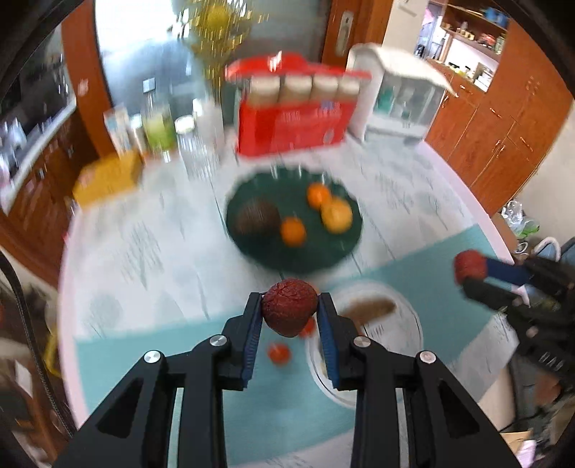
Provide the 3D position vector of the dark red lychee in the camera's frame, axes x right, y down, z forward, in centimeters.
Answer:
(0.2, 3.2, 10.9)
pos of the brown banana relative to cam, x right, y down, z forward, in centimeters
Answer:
(12.0, 9.3, 29.1)
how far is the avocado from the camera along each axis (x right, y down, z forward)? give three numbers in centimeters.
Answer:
(-4.3, -3.8, 33.0)
